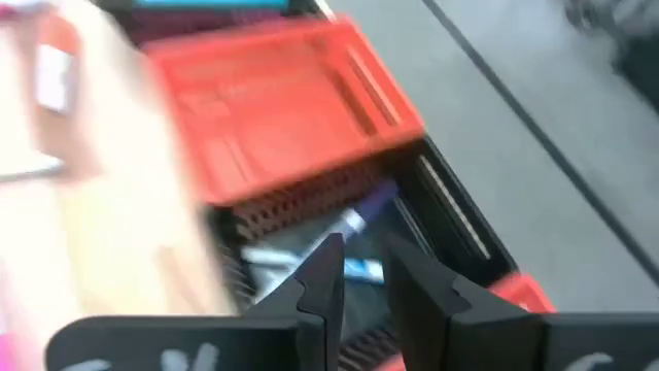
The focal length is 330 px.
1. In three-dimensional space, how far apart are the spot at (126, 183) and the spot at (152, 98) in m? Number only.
0.07
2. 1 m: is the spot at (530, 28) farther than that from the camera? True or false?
true
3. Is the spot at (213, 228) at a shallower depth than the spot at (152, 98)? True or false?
true
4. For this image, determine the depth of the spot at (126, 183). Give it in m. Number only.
0.22
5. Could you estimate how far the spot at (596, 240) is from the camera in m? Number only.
1.41
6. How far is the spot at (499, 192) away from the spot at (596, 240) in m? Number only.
0.47
